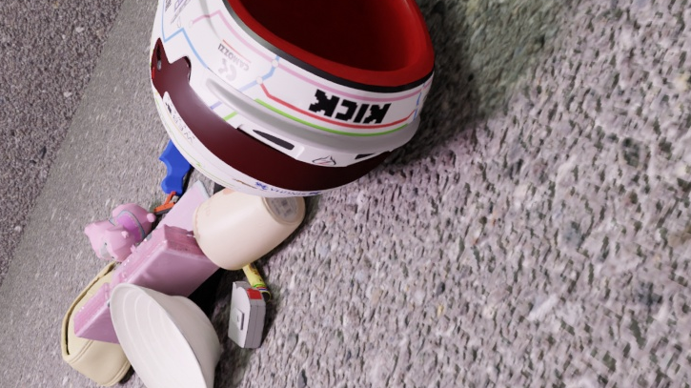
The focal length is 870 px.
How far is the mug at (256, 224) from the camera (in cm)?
93.9
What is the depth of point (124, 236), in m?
1.385
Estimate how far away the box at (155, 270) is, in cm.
104.5
